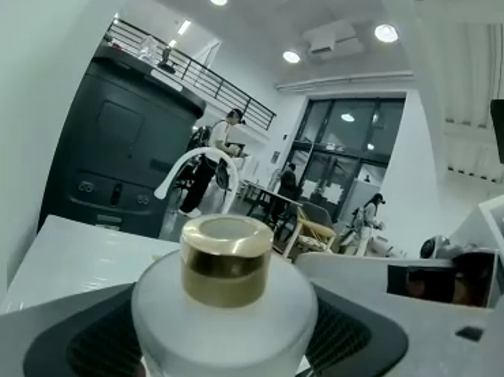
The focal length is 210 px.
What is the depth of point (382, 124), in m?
4.514
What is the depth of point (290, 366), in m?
0.071
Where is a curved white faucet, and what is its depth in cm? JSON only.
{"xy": [164, 191], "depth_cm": 51.5}
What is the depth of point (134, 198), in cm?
78.5
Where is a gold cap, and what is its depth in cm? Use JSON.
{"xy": [224, 249], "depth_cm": 7.0}
